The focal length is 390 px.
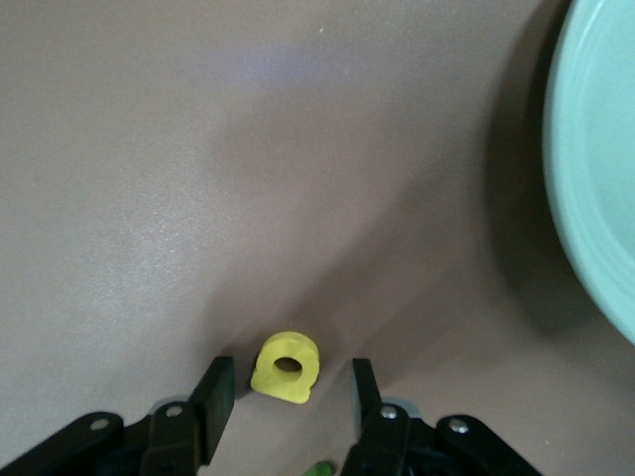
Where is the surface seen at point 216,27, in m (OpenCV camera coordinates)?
(-0.037, -0.075, 0.135)

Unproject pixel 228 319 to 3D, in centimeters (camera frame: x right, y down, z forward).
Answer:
(-3.6, 3.2, 15.3)

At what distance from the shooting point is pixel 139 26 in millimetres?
134

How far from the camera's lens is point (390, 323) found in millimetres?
155

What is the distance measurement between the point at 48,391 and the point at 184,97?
0.429 feet

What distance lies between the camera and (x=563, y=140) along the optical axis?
0.399 feet

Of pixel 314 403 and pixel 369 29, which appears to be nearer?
pixel 369 29

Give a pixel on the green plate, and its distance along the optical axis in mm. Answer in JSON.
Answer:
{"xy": [594, 198], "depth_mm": 138}

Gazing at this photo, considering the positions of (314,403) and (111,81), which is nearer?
(111,81)

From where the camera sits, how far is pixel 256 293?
0.496 feet

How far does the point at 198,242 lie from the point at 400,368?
96 mm

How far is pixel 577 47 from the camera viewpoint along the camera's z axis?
12.2 cm

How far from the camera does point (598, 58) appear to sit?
0.13 meters

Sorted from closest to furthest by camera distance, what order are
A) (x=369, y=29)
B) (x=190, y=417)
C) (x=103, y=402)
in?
(x=190, y=417) < (x=369, y=29) < (x=103, y=402)

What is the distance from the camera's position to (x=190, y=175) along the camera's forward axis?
0.14m

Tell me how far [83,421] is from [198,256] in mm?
64

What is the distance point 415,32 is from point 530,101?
0.05 metres

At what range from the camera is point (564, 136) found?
12.2 cm
